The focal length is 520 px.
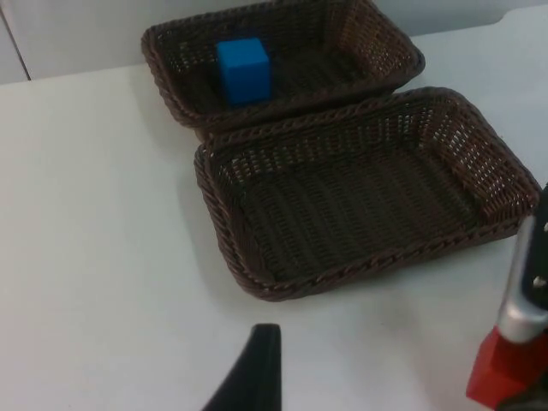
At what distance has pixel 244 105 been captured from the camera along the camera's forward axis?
0.617 metres

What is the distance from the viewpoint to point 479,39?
0.742m

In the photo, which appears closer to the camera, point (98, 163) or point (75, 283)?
point (75, 283)

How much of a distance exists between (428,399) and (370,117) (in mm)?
282

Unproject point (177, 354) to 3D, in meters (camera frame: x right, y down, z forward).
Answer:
(-0.083, 0.116, 0.440)

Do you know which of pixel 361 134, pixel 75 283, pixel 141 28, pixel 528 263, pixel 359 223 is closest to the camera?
pixel 528 263

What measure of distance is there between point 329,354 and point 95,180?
1.010 feet

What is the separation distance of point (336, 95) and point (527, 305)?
33.0 cm

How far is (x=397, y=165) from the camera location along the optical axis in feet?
1.854

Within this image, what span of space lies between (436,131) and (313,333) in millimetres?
267

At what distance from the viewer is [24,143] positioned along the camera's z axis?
0.596 m

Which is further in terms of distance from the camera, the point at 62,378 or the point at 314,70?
the point at 314,70

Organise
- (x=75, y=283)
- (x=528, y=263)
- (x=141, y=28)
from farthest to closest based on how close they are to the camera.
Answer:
(x=141, y=28) > (x=75, y=283) > (x=528, y=263)

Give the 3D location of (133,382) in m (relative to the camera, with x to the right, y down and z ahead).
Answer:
(-0.116, 0.134, 0.425)

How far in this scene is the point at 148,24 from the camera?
652 millimetres

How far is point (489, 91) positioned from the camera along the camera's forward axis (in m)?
0.669

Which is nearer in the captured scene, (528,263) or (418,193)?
(528,263)

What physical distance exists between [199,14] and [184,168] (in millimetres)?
216

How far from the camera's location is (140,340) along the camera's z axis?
1.469 ft

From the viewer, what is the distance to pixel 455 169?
557 millimetres

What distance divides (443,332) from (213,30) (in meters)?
0.434

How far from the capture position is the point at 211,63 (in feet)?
2.161

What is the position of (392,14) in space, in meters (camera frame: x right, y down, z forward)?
(0.162, -0.281, 0.743)
